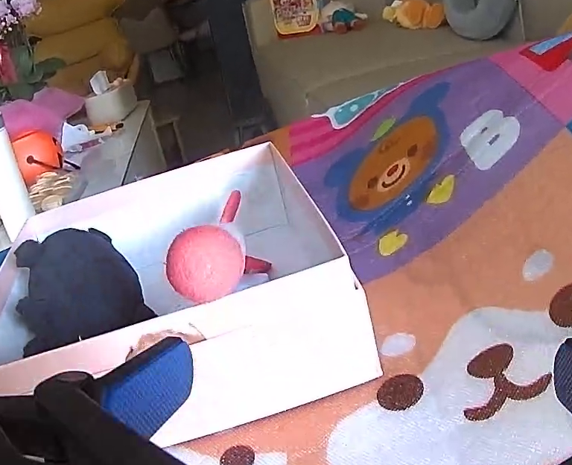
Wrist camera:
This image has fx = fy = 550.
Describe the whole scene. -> An open, pale box holding a dark fuzzy object and a pinkish-red round-headed object sits on a colorful cloth printed with cartoon animal faces. Behind it are a beige sofa with some soft toys on it and a side table with flowers and tissues. Parts of a dark gripper with blue pads show at the bottom and right edges.
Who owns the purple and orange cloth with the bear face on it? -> The photo doesn't show who owns the cloth, so I can't tell.
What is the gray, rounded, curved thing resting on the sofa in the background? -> It looks like a neck pillow.
the depth at the box @ (290, 326) (millimetres)? -> 232
